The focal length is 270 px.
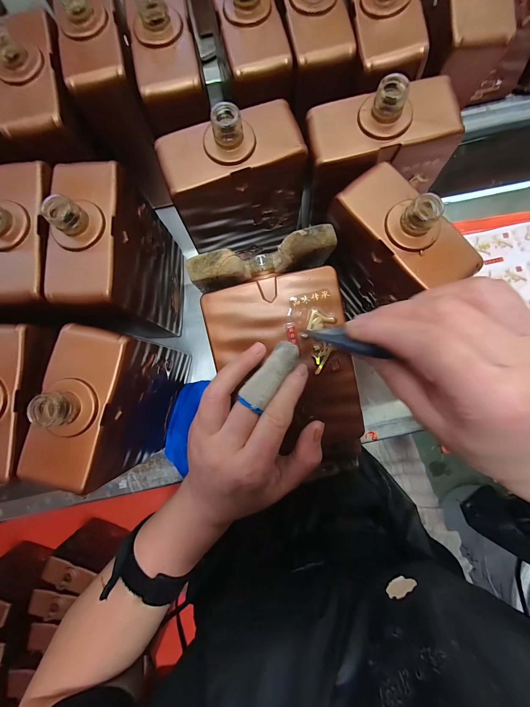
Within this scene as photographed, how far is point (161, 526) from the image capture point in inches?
9.15

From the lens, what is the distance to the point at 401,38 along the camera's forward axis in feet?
0.69

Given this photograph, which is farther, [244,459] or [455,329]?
[244,459]

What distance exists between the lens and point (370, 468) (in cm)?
40.8

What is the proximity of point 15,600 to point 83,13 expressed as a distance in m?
0.91

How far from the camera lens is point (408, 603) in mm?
180

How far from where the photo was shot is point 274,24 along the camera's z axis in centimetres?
21.6

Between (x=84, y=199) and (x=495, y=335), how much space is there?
0.891 ft

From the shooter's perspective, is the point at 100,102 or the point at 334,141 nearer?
the point at 334,141

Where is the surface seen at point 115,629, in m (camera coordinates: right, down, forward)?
(-0.124, 0.228, 0.222)

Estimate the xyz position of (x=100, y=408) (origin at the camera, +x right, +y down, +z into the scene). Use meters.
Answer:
(-0.111, 0.037, 0.181)

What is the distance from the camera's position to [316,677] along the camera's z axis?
0.16 m

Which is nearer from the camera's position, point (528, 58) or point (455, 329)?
point (455, 329)

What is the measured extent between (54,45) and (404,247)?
0.32 m

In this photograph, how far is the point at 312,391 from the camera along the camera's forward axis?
0.735 ft

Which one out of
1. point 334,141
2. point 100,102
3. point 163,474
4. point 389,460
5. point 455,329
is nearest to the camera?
point 455,329

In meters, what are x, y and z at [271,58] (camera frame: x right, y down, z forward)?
(0.006, -0.235, 0.214)

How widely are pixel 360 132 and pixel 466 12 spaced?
0.13m

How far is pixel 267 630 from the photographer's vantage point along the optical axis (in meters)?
0.19

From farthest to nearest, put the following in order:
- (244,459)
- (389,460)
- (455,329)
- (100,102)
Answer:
1. (389,460)
2. (100,102)
3. (244,459)
4. (455,329)

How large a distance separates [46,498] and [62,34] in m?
0.45

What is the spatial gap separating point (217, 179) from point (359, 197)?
0.11 metres

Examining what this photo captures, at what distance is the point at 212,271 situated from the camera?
201 millimetres
